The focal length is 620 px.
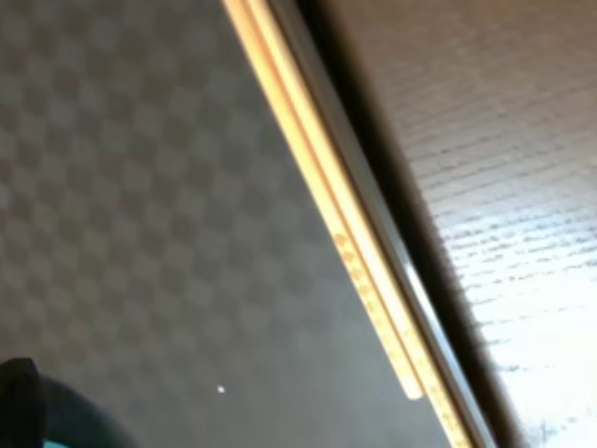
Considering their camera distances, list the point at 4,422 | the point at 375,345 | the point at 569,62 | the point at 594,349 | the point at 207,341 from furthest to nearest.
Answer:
the point at 207,341 → the point at 375,345 → the point at 594,349 → the point at 569,62 → the point at 4,422

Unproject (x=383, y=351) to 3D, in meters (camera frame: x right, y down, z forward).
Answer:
(0.034, 0.049, 0.242)

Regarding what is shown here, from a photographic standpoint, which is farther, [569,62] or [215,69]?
[215,69]

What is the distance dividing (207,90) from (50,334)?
0.492ft

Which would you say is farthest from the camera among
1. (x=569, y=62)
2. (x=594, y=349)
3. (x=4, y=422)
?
(x=594, y=349)

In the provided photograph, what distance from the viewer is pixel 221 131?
23.2 centimetres

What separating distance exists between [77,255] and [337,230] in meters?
0.12

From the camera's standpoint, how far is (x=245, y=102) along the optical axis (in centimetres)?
22.4

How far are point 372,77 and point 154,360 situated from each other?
0.535ft

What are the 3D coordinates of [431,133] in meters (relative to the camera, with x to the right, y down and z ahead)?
(0.045, -0.031, 0.207)

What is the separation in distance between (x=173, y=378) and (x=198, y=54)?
145mm

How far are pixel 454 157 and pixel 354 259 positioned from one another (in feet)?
0.17

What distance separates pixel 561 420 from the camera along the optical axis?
23.1 cm

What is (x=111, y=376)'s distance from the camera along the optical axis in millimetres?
302

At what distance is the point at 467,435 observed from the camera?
0.794 feet

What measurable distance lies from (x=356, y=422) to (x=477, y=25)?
0.540ft

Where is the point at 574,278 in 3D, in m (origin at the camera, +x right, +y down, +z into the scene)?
(0.096, 0.019, 0.208)

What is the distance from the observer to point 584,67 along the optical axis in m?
0.18

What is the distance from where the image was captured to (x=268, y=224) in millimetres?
240

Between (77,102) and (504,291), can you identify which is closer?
(504,291)

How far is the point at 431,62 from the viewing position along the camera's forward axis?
0.20 metres

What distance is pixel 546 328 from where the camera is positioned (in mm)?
219

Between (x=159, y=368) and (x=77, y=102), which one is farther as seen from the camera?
(x=159, y=368)
